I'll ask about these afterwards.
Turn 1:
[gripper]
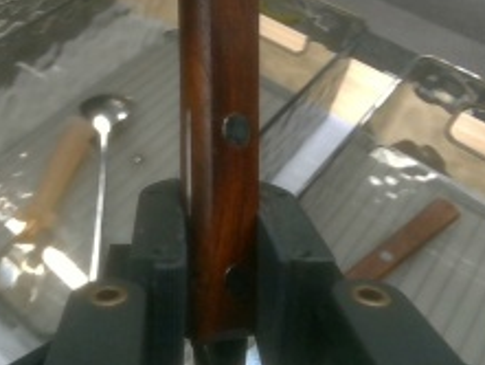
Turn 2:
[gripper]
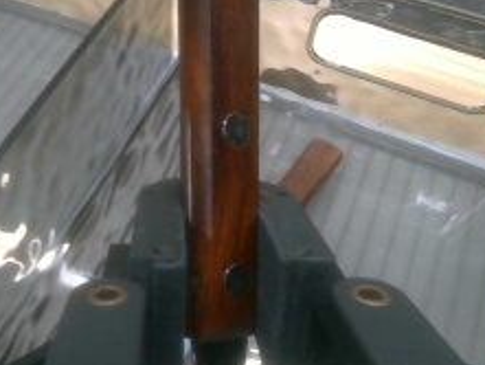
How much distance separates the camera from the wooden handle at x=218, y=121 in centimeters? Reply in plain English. The camera is separated from the wooden handle at x=218, y=121 by 8.3 cm.
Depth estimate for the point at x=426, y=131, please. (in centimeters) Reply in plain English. The point at x=426, y=131 appears at a camera distance of 25.0 cm.
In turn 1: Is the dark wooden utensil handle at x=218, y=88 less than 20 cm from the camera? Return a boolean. true
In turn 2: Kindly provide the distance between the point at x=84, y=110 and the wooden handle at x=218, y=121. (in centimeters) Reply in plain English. In the real scene, the point at x=84, y=110 and the wooden handle at x=218, y=121 are separated by 12.0 cm, point to point.
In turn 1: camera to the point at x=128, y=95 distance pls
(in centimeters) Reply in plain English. From where the picture was taken, the point at x=128, y=95 is about 34.3 cm away.
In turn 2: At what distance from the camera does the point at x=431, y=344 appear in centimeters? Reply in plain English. The distance from the camera to the point at x=431, y=344 comes out to 6.2 cm.
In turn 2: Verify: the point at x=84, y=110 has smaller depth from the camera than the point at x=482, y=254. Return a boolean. true
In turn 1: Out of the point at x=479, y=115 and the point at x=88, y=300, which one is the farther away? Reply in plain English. Between the point at x=479, y=115 and the point at x=88, y=300, the one lying at greater depth is the point at x=479, y=115.
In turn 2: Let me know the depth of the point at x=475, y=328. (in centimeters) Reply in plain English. The estimated depth of the point at x=475, y=328 from the camera is 21.2 cm.
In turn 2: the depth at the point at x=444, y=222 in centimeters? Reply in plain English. Relative to the camera, the point at x=444, y=222 sits at a depth of 23.6 cm.
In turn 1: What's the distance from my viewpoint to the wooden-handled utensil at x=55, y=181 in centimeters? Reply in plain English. The camera sees the wooden-handled utensil at x=55, y=181 at a depth of 26.9 cm.
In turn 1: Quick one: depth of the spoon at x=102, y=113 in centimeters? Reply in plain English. Measured from the camera, the spoon at x=102, y=113 is 30.8 cm away.
